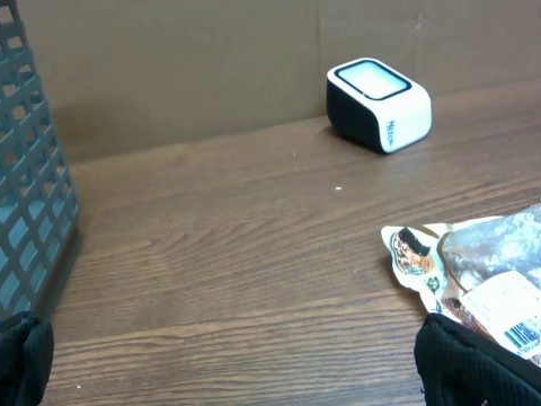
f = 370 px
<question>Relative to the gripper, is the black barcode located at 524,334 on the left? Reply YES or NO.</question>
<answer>NO</answer>
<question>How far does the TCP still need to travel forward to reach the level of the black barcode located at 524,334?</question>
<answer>Around 87 mm to go.</answer>
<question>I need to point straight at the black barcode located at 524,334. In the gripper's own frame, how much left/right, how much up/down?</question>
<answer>It's 179 mm right and 90 mm down.</answer>
